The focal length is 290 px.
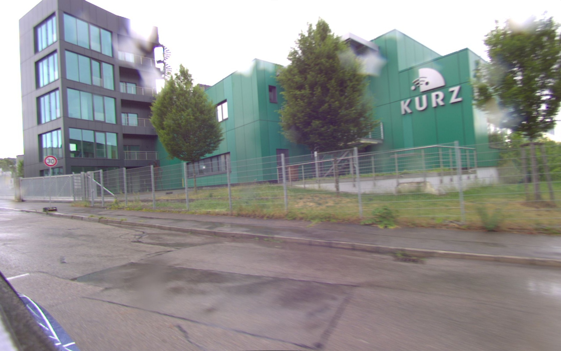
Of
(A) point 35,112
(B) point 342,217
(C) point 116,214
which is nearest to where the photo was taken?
(B) point 342,217

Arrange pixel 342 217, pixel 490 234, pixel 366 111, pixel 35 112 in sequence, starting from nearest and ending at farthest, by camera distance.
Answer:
pixel 490 234
pixel 342 217
pixel 366 111
pixel 35 112

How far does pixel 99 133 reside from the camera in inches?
1335

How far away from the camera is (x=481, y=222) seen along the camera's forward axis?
23.3 feet

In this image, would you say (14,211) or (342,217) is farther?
(14,211)

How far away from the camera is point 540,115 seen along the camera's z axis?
8145 millimetres

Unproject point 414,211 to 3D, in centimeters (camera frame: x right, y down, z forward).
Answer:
(376, 98, 793)

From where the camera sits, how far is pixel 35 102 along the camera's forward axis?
33706mm

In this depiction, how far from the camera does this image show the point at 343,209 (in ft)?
33.0

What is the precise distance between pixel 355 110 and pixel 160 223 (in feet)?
26.7

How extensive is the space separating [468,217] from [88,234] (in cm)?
1088

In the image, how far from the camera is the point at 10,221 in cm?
1322

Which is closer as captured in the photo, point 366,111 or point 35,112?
point 366,111

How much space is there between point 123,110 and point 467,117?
125 feet

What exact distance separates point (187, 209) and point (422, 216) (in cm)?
909

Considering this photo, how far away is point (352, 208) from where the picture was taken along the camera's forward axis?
9988 millimetres

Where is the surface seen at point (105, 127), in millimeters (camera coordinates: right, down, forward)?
(-20097, -5376, 34261)

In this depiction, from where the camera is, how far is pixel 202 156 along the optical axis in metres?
18.6

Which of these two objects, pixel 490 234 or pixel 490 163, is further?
pixel 490 163

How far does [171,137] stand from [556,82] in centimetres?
1654

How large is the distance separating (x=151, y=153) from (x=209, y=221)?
1255 inches

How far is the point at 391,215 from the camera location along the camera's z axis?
7.95m

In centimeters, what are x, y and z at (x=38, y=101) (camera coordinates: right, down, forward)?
(-2755, -815, 3373)
